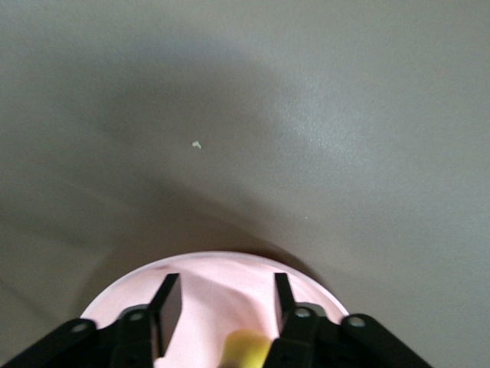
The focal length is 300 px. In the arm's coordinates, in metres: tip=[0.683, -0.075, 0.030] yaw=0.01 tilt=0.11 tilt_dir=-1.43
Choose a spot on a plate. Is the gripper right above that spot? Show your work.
Plate: pixel (306, 287)
Going straight down, the gripper lands at: (228, 277)
Gap right in the image ≈ 0.047 m
Gap up in the image ≈ -0.004 m
Image right, in the arm's axes = (cos(yaw), sin(yaw)) = (cos(0.01), sin(0.01)) = (1.000, 0.010)
Image up, in the arm's axes = (-sin(yaw), cos(yaw)) = (-0.010, 1.000)
Move = gap right × image right + gap up × image up = 0.047 × (1.000, 0.010) + (-0.004) × (-0.010, 1.000) = (0.047, -0.004) m
Target = tip + move = (0.683, -0.075) + (0.047, -0.004) = (0.730, -0.079) m
Distance to move = √(0.047² + (-0.004)²) = 0.047 m
Lined up (within 0.02 m)? 0.047 ≥ 0.02, so no
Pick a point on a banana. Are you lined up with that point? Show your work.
Banana: pixel (245, 349)
Going straight down, the gripper lands at: (228, 277)
Gap right in the image ≈ 0.010 m
Gap up in the image ≈ -0.024 m
Image right, in the arm's axes = (cos(yaw), sin(yaw)) = (cos(0.01), sin(0.01)) = (1.000, 0.010)
Image up, in the arm's axes = (-sin(yaw), cos(yaw)) = (-0.010, 1.000)
Move = gap right × image right + gap up × image up = 0.010 × (1.000, 0.010) + (-0.024) × (-0.010, 1.000) = (0.010, -0.024) m
Target = tip + move = (0.683, -0.075) + (0.010, -0.024) = (0.693, -0.099) m
Distance to move = √(0.010² + (-0.024)²) = 0.026 m
Lined up (within 0.02 m)? 0.026 ≥ 0.02, so no
